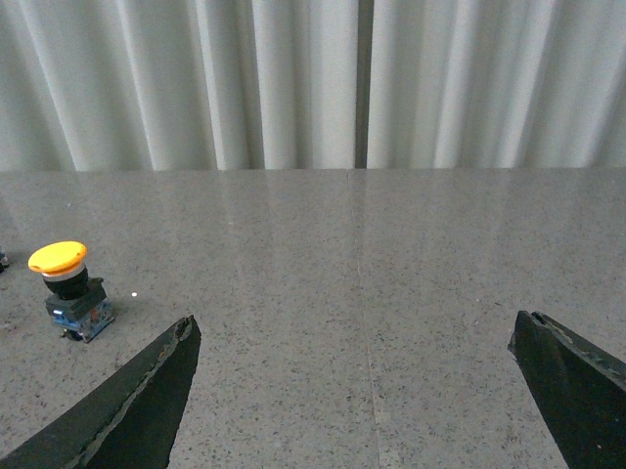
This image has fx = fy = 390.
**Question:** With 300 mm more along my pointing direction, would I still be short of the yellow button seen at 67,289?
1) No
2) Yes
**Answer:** 1) No

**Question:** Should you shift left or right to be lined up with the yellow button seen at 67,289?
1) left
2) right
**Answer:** 1) left

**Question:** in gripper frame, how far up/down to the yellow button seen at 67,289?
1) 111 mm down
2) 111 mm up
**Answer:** 1) 111 mm down

